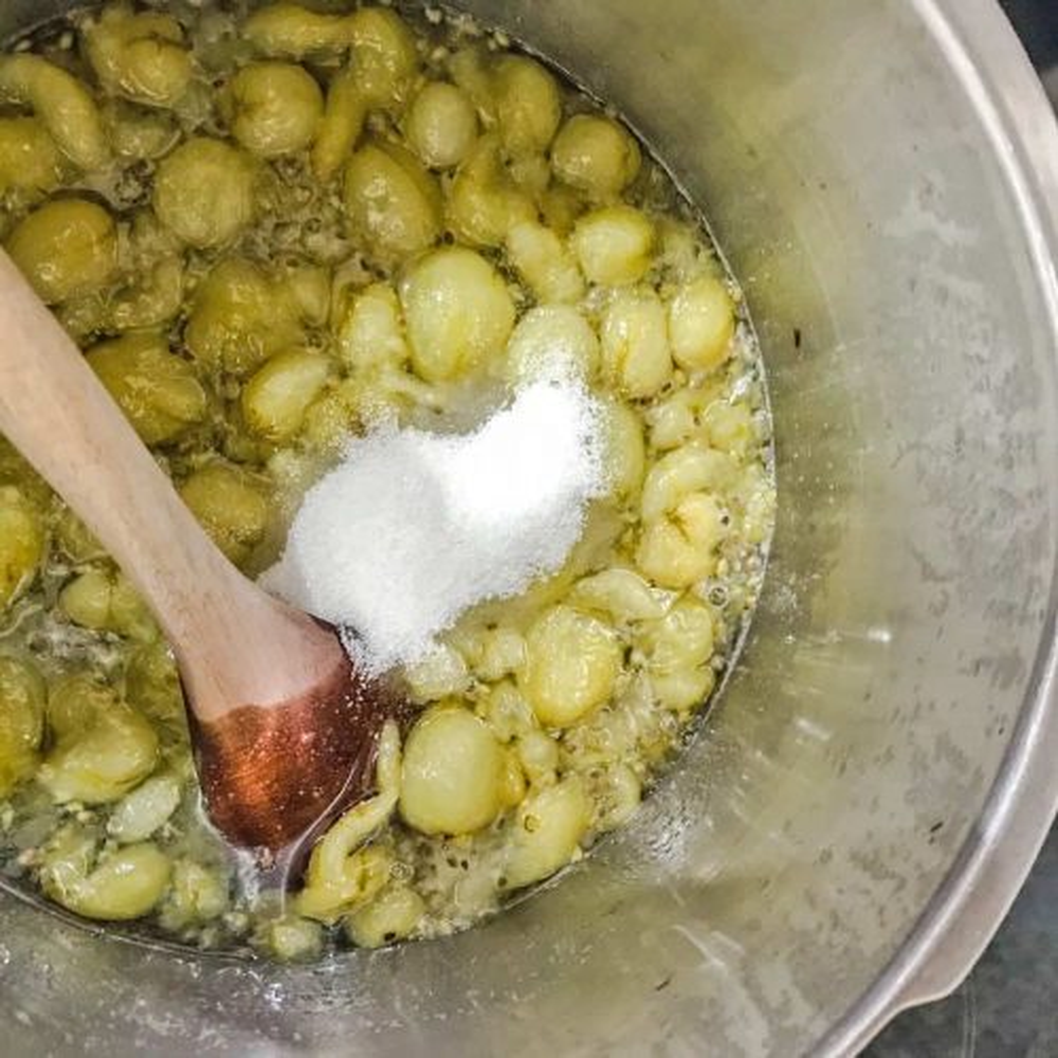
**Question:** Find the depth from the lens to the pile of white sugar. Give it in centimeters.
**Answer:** About 47.8 centimetres.

